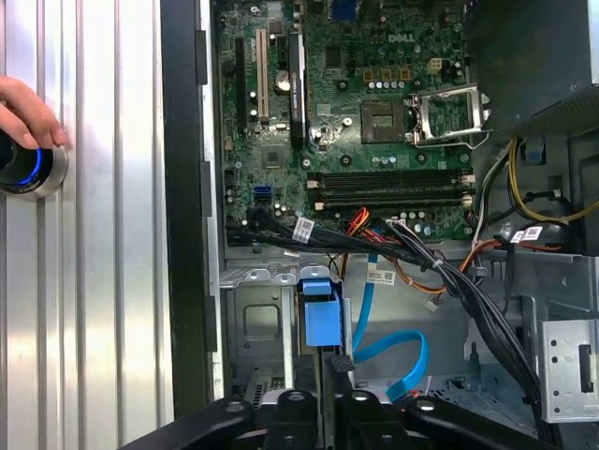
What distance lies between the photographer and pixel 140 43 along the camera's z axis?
0.384 m

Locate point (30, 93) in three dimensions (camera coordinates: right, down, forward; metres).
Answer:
(-0.250, -0.127, 0.343)

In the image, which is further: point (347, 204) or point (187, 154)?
point (347, 204)

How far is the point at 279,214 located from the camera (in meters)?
0.354

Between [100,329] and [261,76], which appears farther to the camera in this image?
[100,329]

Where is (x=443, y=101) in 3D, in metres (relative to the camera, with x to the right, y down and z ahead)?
(0.145, -0.126, 0.367)

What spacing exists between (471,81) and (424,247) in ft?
0.614

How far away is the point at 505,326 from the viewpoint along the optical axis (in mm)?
272

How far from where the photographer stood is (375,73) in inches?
14.47

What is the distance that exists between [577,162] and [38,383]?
594 millimetres

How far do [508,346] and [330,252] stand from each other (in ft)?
0.473

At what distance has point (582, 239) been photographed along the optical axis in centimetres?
35.8

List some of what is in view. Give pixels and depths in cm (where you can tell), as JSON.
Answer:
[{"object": "lit button", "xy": [36, 172], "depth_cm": 35.3}, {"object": "motherboard", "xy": [346, 113], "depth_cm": 36.6}, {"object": "table", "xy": [104, 244], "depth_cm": 38.0}, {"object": "disk", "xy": [320, 316], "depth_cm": 22.3}, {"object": "blue flat cable", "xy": [421, 356]}]

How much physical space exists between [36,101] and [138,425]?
1.095 feet

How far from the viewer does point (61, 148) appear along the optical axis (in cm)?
37.4

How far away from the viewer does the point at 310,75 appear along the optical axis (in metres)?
0.368

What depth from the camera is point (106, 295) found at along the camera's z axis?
0.379 metres

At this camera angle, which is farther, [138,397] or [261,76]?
[138,397]
